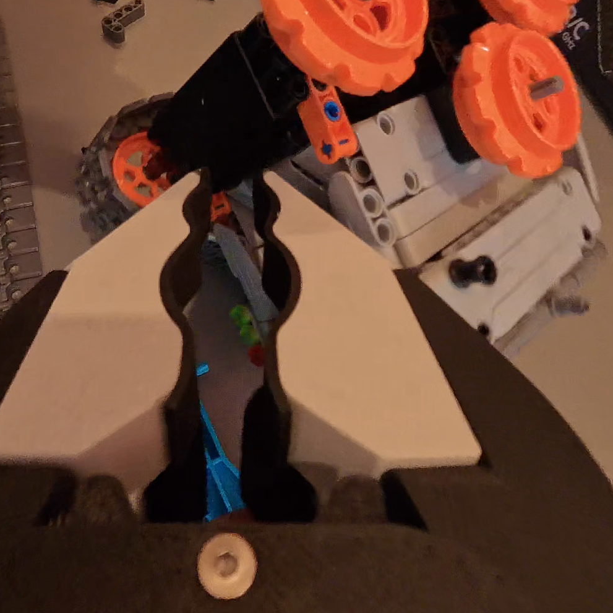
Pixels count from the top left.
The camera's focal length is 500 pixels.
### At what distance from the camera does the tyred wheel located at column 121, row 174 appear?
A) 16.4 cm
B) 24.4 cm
A) 16.4 cm

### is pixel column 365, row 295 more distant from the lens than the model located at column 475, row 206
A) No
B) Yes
A) No

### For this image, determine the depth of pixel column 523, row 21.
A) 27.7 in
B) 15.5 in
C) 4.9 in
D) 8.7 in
C) 4.9 in

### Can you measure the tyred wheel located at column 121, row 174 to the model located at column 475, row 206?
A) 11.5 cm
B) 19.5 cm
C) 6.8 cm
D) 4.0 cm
A) 11.5 cm

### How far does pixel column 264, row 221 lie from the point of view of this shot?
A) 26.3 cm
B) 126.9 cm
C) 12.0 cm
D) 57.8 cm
C) 12.0 cm

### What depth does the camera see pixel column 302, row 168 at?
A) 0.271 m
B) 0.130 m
B) 0.130 m

